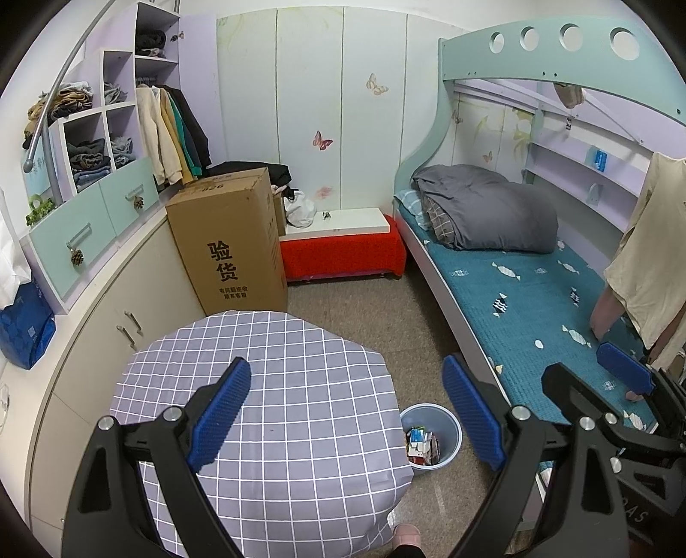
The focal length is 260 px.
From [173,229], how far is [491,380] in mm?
1422

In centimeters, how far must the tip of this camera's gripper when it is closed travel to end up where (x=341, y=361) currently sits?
35.8

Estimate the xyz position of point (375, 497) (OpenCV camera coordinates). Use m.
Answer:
(0.042, 0.296, 0.281)

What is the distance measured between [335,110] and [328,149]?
27.3cm

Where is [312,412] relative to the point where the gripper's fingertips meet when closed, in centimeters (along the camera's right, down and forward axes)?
(-5.3, 17.1, 26.4)

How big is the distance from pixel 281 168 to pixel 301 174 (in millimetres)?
180

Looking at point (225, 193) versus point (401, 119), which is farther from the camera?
point (401, 119)

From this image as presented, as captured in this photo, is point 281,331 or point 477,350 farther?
point 477,350

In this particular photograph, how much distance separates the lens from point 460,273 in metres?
1.15

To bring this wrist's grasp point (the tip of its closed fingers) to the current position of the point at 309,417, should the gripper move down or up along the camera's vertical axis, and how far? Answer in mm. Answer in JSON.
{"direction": "down", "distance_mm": 177}

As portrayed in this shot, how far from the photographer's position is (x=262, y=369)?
462 mm

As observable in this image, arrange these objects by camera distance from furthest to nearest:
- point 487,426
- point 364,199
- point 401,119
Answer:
1. point 364,199
2. point 401,119
3. point 487,426

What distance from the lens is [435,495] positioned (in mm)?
747

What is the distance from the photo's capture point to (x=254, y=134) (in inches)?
54.84

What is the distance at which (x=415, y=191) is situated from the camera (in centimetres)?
164.2

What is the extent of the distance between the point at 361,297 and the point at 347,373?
1.23m

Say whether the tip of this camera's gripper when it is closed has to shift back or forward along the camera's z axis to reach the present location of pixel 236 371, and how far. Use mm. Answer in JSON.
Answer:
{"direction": "back", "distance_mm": 28}

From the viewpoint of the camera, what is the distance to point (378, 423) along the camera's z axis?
376mm

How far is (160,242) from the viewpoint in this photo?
3.041ft

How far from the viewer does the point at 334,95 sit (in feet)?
4.30

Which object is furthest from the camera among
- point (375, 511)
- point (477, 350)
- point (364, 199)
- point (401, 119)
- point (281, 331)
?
point (364, 199)

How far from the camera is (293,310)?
5.226 ft

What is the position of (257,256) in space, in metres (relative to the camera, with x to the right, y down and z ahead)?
(-0.404, -0.141, 1.157)

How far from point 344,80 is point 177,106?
39.10 inches

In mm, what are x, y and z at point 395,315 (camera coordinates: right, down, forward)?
(297, 172, 1541)

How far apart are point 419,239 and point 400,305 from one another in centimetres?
43.1
